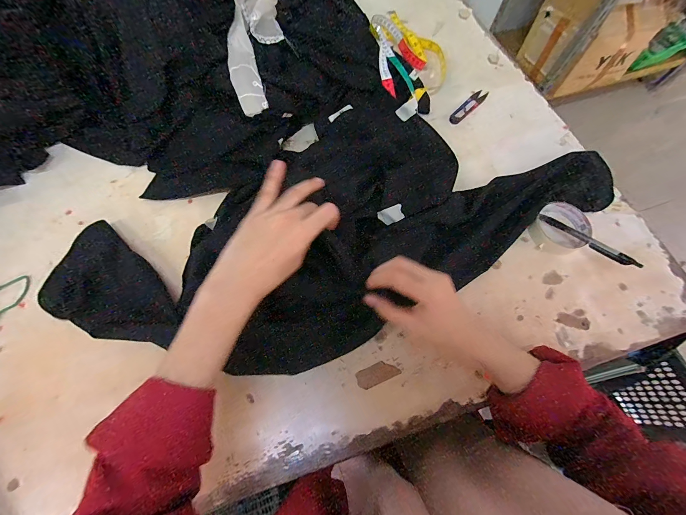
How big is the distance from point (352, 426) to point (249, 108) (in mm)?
474

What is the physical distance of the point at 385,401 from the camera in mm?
367

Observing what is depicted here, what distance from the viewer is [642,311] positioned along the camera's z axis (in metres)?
0.414

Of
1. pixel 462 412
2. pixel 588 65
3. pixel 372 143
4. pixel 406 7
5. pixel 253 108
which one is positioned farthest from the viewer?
pixel 588 65

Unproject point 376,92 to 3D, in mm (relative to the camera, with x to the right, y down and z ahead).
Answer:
(59, -291, 512)

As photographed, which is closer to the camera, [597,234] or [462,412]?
[462,412]

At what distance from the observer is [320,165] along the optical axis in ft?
1.542

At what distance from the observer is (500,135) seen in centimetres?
54.6

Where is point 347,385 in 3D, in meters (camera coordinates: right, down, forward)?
(0.006, 0.164, 0.372)

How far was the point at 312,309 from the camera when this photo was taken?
1.308 ft

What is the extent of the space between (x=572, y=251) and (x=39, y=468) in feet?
2.479

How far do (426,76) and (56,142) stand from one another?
0.687m

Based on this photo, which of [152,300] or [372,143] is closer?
[152,300]

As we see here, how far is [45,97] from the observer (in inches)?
19.66

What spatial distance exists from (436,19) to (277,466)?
92.0 cm

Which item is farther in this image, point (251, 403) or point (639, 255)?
point (639, 255)

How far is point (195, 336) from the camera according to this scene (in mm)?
243

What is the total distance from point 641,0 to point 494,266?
1.578 m

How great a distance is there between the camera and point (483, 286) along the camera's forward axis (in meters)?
0.418

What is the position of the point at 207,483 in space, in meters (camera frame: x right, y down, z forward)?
(-0.153, 0.255, 0.327)

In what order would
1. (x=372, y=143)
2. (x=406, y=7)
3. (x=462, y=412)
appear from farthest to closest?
(x=406, y=7) > (x=372, y=143) > (x=462, y=412)

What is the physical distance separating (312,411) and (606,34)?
1.785 meters

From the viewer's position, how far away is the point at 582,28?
117.4 centimetres
